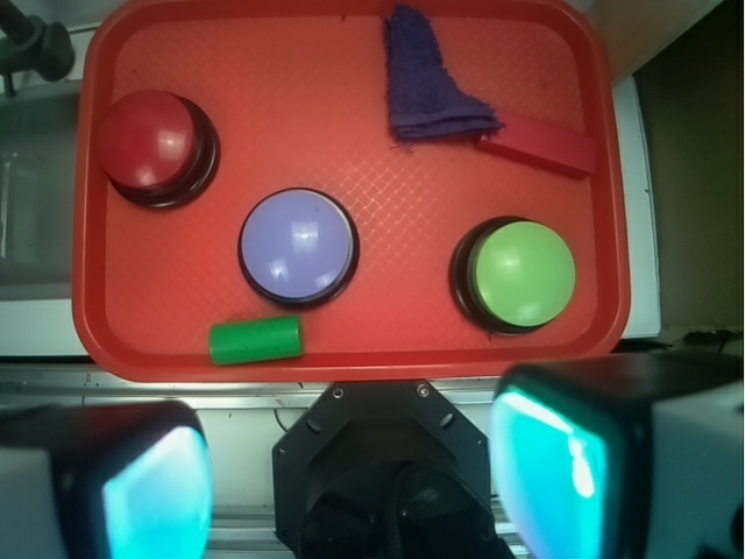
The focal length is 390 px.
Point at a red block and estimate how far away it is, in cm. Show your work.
Position in the image: (537, 144)
Opposite edges: (533, 166), (546, 122)
Span in the image = sqrt((546 - 533)^2 + (166 - 122)^2) = 46 px
Actual span ≈ 3.4 cm
Distance = focal length * actual span / span in the image = 390 * 3.4 / 46 = 28.8 cm
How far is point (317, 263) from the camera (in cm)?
24.7
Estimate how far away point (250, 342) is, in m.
0.252
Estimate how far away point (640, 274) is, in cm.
28.9
